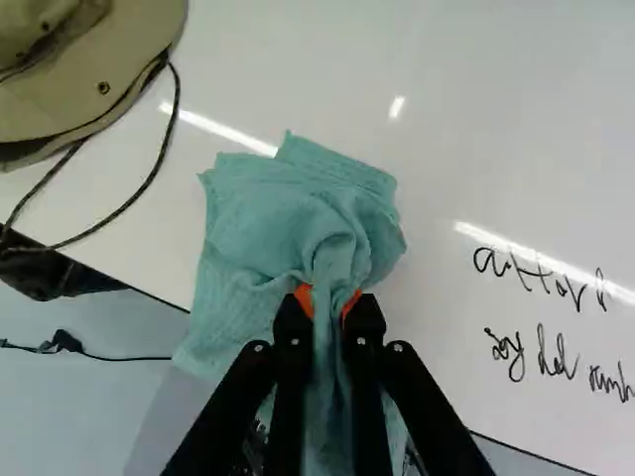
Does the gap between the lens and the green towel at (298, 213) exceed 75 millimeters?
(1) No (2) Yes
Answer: (2)
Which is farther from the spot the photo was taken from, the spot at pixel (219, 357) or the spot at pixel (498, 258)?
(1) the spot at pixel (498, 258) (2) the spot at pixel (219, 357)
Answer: (1)
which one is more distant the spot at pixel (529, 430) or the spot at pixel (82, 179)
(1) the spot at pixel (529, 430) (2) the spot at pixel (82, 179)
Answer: (2)
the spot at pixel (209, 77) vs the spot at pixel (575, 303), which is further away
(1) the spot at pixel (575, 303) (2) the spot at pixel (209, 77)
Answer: (2)
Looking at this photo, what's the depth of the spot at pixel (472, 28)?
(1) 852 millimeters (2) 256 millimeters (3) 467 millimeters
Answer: (2)
